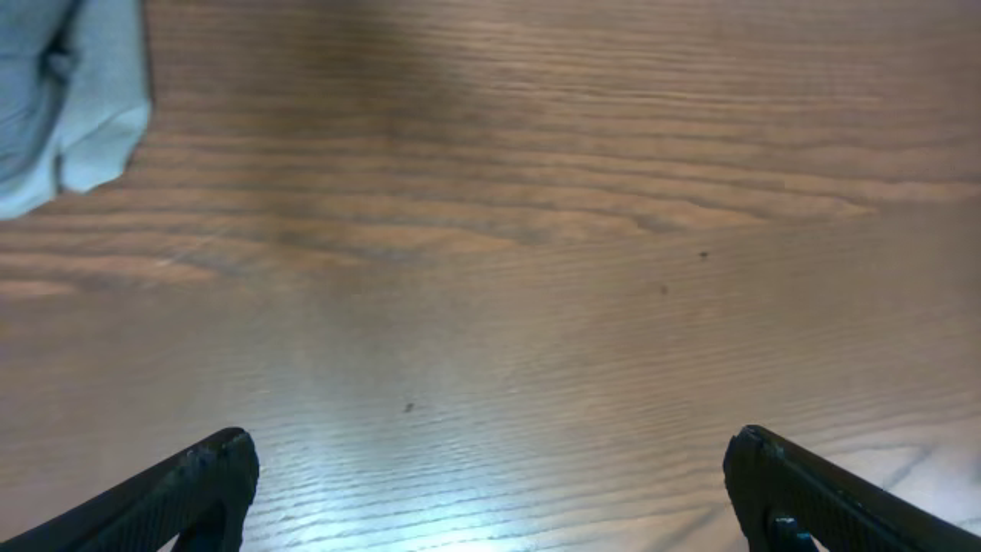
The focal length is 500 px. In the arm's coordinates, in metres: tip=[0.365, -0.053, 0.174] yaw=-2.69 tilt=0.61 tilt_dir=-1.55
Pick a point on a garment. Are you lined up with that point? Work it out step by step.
Garment: at (72, 54)
Where the gripper would land if it went straight down: (397, 365)
Offset right in the picture ~ -0.151 m
Offset up in the picture ~ 0.142 m
Picture right, in the arm's axes = (cos(yaw), sin(yaw)) = (cos(-2.69), sin(-2.69)) = (-0.900, -0.436)
Picture up, in the arm's axes = (-sin(yaw), cos(yaw)) = (0.436, -0.900)
Move = offset right * picture right + offset up * picture up = -0.151 * (-0.900, -0.436) + 0.142 * (0.436, -0.900) = (0.198, -0.062) m
Target = tip + move = (0.365, -0.053) + (0.198, -0.062) = (0.563, -0.115) m
Distance to move = sqrt(0.198**2 + (-0.062)**2) = 0.207 m
Lined up (within 0.02 m)? 0.207 >= 0.02, so no
